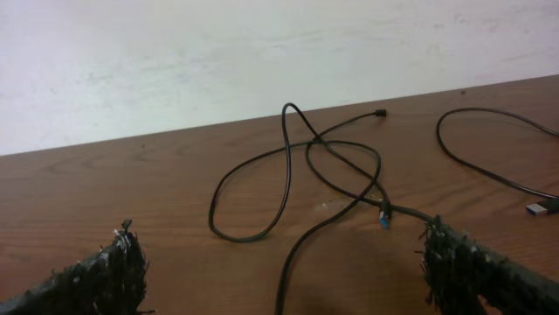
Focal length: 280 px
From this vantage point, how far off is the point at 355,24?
20.5 in

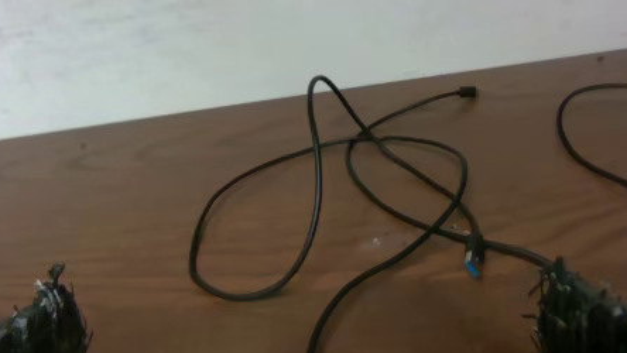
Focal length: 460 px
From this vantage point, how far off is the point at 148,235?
16.1 in

